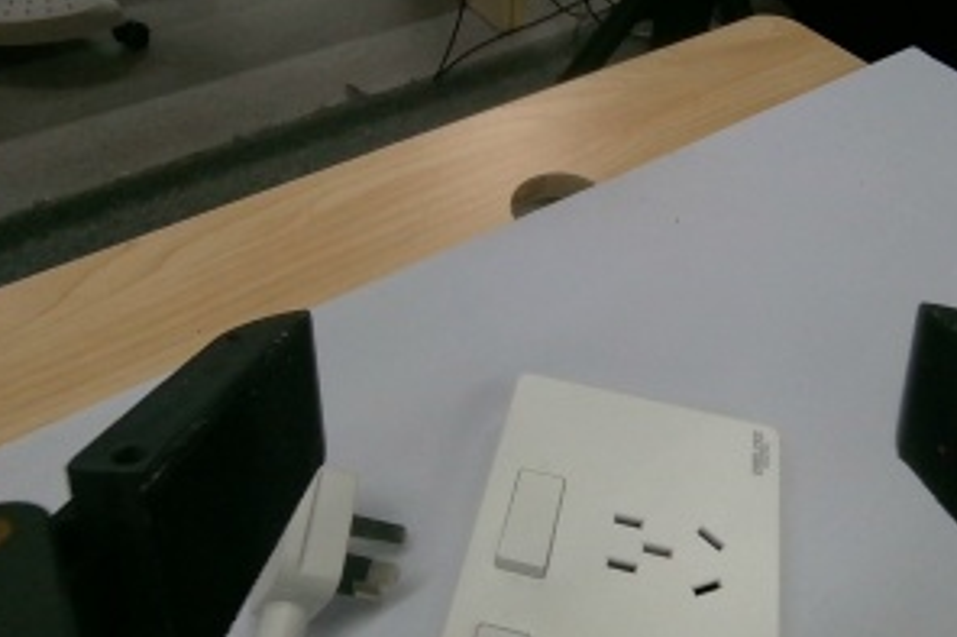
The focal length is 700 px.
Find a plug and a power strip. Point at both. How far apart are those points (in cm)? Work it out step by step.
Plug: pixel (321, 570), depth ~ 17.6 cm
Power strip: pixel (619, 577), depth ~ 18.6 cm
Difference across the image ~ 7.6 cm
Depth difference = 18.6 - 17.6 = 1.0 cm
Distance = sqrt(difference across the image**2 + depth difference**2) = sqrt(7.6**2 + 1.0**2) = 7.7 cm
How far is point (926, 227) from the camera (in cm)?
31.7
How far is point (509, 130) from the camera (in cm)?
37.9
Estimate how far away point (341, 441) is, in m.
0.23
